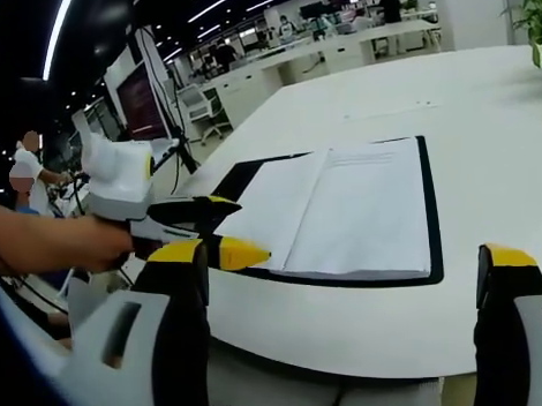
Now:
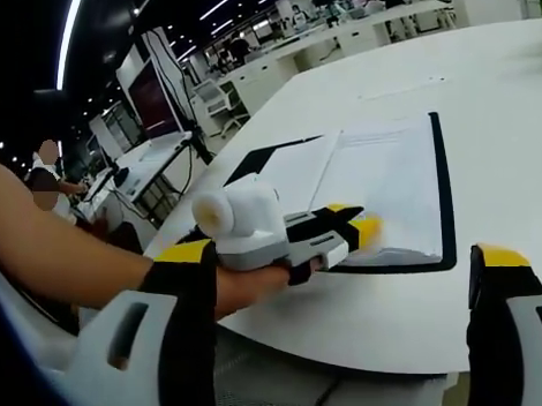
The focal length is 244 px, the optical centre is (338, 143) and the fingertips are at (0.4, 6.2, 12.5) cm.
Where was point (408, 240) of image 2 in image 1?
[398, 257]
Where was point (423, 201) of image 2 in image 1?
[412, 220]
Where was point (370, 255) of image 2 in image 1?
[362, 271]
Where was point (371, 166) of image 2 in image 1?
[361, 186]
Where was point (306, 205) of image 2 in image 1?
[296, 222]
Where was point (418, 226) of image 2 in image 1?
[407, 244]
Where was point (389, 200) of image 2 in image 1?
[379, 219]
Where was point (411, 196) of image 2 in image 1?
[400, 216]
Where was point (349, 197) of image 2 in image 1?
[340, 216]
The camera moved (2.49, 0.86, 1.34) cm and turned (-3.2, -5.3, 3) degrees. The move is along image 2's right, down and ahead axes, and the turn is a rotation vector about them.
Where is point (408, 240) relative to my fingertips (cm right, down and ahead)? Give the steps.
Match in image 1: (398, 257)
Lens distortion: too large to triangulate
Depth by eye ≈ 24.3 cm
Right of the camera ≈ 7.6 cm
Down from the camera ≈ 10.6 cm
From the fingertips = (right, down, depth) - fingertips = (7.6, 10.6, 24.3) - (0.4, 6.2, 12.5) = (7.2, 4.4, 11.8) cm
Between the fingers? no
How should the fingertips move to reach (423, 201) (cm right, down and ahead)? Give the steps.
Match in image 1: (412, 220)
Lens distortion: small
With the camera's turn undone = (412, 220) rotated by (3.2, 5.3, -3) degrees = (440, 203)
Parallax in x = 440 - 423 = 17 px
Pixels from centre = 440 - 338 = 102 px
Depth = (focal length * move right - pixels from centre * move ahead) / parallax = (244 * 2.49 - 102 * 1.34) / 17 = (607.56 - 136.68) / 17 = 470.88 / 17 = 27.7 cm
Right of the camera ≈ 10.3 cm
Down from the camera ≈ 7.0 cm
From the fingertips = (right, down, depth) - fingertips = (10.3, 7.0, 27.7) - (0.4, 6.2, 12.5) = (9.9, 0.8, 15.2) cm
Between the fingers? no
